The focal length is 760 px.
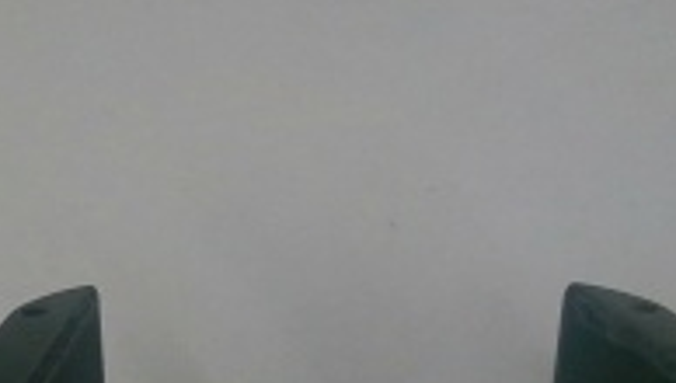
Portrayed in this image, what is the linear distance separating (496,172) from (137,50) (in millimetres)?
93

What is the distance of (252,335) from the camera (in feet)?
0.467

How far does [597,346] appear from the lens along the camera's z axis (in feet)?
0.282

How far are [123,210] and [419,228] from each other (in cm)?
6.3

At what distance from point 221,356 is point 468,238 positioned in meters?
0.057

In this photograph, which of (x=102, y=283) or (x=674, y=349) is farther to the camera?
(x=102, y=283)

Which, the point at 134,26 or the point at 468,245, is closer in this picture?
the point at 468,245

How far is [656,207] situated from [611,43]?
0.053m

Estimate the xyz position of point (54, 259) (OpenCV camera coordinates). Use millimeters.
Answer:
(-59, 14, 151)

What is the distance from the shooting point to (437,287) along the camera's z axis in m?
0.152

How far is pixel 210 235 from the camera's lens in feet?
0.515

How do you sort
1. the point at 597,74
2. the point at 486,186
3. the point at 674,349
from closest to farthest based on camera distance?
the point at 674,349, the point at 486,186, the point at 597,74

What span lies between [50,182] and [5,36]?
5.3 centimetres

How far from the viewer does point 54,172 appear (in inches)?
6.53

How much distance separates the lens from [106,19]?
0.200 m

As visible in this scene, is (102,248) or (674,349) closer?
(674,349)

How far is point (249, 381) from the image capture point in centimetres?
13.6

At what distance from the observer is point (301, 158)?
0.172 metres

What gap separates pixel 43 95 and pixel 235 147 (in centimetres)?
5.0

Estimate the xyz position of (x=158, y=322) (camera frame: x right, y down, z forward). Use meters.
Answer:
(-0.035, 0.025, 0.143)

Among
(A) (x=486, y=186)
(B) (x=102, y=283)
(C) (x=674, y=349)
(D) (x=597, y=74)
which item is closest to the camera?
(C) (x=674, y=349)

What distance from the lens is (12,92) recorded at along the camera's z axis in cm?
18.1

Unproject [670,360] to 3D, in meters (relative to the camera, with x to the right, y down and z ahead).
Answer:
(0.033, 0.017, 0.076)
